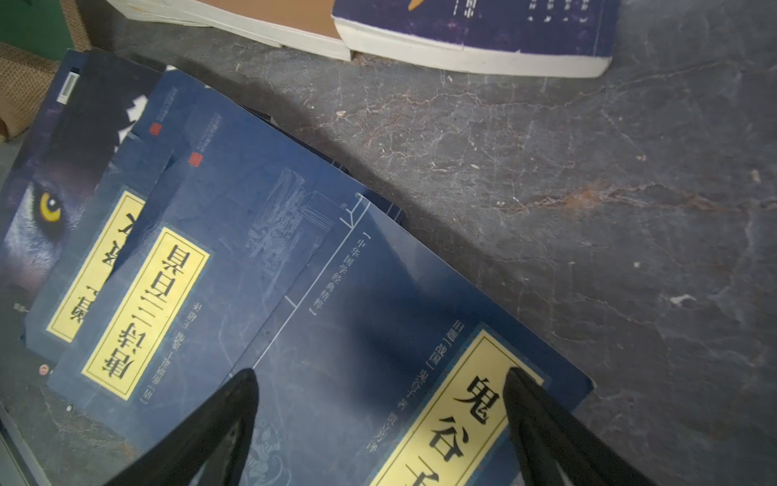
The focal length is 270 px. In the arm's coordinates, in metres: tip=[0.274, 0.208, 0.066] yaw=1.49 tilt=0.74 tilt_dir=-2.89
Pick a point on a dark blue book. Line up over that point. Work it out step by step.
Dark blue book: at (247, 203)
Going straight down, the gripper lands at: (405, 367)
Offset right in the image ≈ -0.086 m
Offset up in the image ≈ 0.077 m
Image right, in the arm's axes = (cos(yaw), sin(yaw)) = (cos(1.49), sin(1.49)) = (0.081, 0.997)
Image up, in the arm's axes = (-sin(yaw), cos(yaw)) = (-0.997, 0.081)
Move = offset right × image right + offset up × image up = -0.086 × (0.081, 0.997) + 0.077 × (-0.997, 0.081) = (-0.084, -0.080) m
Goal = tip + move = (0.274, 0.208) + (-0.084, -0.080) = (0.190, 0.128) m
Distance to move = √((-0.084)² + (-0.080)²) = 0.116 m
Lined up to begin with (within 0.02 m)? 0.116 ≥ 0.02, so no
